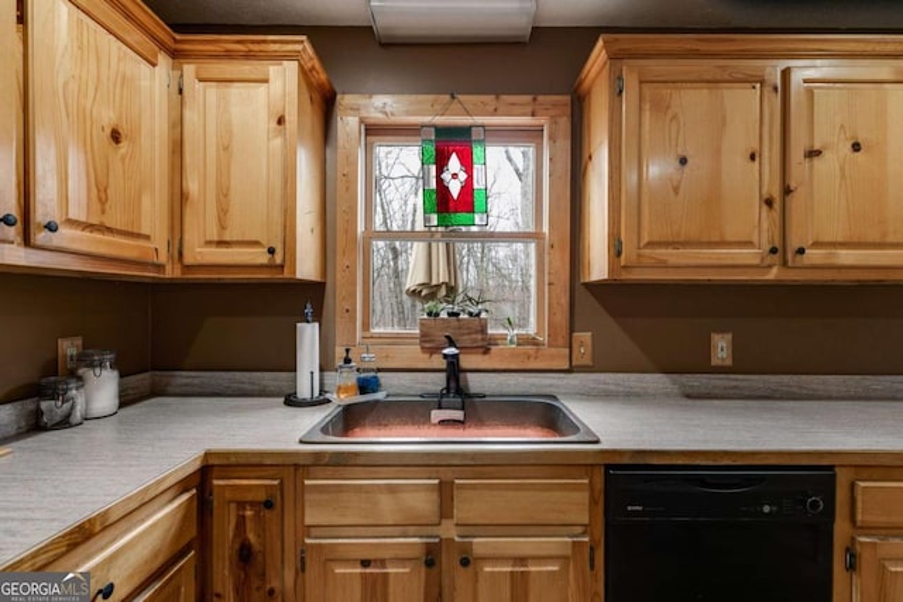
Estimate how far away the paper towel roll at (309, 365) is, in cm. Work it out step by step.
Opposite edges: (308, 322), (308, 399)
Physical size ≈ 28.7 cm
Apparent size = 399 - 322 = 77 px
Focal length ≈ 510 px
Distance = focal length * physical size / apparent size = 510 * 28.7 / 77 = 190.1 cm
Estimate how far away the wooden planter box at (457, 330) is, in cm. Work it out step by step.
Opposite edges: (418, 334), (489, 333)
Physical size ≈ 28.7 cm
Apparent size = sqrt((489 - 418)^2 + (334 - 333)^2) = 71 px
Distance = focal length * physical size / apparent size = 510 * 28.7 / 71 = 206.2 cm
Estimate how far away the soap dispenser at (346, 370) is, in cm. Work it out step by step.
Opposite edges: (346, 347), (346, 399)
Physical size ≈ 19.9 cm
Apparent size = 399 - 347 = 52 px
Distance = focal length * physical size / apparent size = 510 * 19.9 / 52 = 195.2 cm
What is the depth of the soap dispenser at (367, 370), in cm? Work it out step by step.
Opposite edges: (366, 345), (372, 394)
Physical size ≈ 19.2 cm
Apparent size = sqrt((372 - 366)^2 + (394 - 345)^2) = 49 px
Distance = focal length * physical size / apparent size = 510 * 19.2 / 49 = 199.8 cm
